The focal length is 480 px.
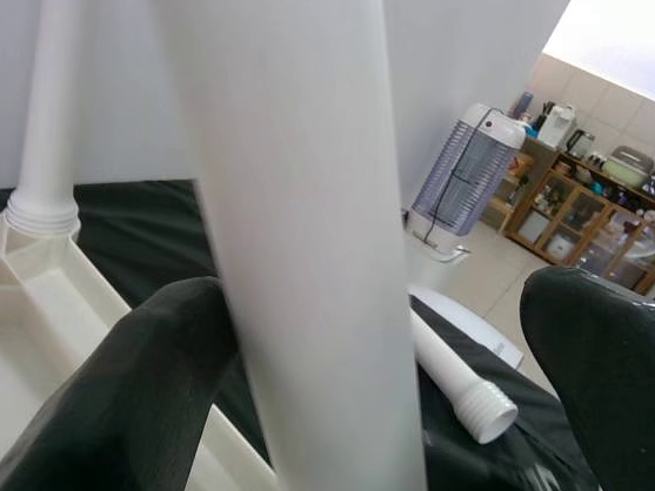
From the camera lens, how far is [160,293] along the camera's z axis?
8.3 centimetres

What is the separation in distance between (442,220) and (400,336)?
1200 mm

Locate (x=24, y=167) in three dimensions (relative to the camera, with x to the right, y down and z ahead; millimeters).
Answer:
(-238, -61, 380)

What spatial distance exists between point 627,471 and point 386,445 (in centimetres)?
4.2

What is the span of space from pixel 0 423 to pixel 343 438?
0.250m

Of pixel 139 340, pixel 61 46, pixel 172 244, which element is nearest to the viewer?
pixel 139 340

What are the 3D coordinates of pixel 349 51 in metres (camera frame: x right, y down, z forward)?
(0.003, -0.029, 0.073)

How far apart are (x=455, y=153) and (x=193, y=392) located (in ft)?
3.883

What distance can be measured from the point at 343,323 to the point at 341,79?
0.040 metres

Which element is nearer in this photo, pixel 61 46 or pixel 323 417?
pixel 323 417

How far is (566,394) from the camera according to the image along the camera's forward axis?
0.084m

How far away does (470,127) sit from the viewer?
1143 millimetres

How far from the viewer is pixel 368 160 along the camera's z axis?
3.11 inches

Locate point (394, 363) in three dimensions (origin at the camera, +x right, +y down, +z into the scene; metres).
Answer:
(0.013, 0.023, 0.090)

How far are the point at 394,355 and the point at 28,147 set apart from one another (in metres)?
0.386

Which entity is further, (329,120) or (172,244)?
(172,244)

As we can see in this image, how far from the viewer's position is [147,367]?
0.065 meters

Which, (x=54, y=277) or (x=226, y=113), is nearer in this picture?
(x=226, y=113)

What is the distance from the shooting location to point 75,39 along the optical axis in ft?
1.174

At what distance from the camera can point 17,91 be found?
15.56 inches

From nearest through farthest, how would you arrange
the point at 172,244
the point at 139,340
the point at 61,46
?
the point at 139,340, the point at 61,46, the point at 172,244

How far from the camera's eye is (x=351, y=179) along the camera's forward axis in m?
0.078

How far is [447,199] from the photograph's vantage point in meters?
1.227
